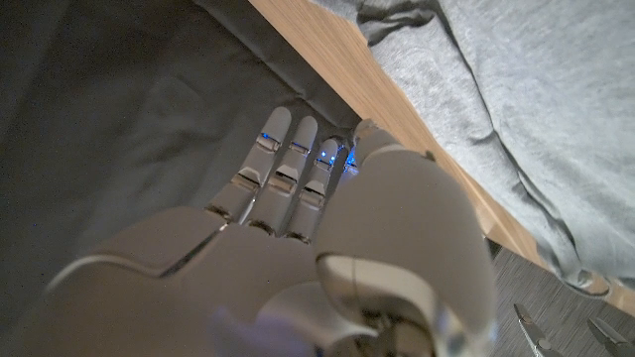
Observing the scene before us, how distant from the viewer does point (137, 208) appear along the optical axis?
13.64 inches

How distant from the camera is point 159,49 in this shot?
12.09 inches

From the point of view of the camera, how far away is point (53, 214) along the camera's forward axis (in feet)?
1.030

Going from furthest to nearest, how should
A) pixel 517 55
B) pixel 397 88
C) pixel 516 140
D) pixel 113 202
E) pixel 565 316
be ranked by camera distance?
pixel 565 316 → pixel 113 202 → pixel 397 88 → pixel 516 140 → pixel 517 55

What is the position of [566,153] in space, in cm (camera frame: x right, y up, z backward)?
(18.1, 2.0, -15.7)

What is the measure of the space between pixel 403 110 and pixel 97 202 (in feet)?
1.509

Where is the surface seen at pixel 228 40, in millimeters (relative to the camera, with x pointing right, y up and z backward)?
(-128, 200, -331)

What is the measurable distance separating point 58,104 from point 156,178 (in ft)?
0.447

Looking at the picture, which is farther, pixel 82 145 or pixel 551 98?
pixel 82 145

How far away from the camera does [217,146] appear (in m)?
0.362

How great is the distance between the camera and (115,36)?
0.289m

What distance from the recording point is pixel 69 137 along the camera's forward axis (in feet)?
0.982

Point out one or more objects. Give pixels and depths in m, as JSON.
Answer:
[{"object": "shorts", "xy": [536, 110], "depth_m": 0.145}]

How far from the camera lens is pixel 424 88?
0.659 feet

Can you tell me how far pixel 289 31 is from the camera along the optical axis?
0.319 m

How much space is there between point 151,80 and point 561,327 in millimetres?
2287

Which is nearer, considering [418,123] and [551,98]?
[551,98]

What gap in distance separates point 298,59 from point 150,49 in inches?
8.34
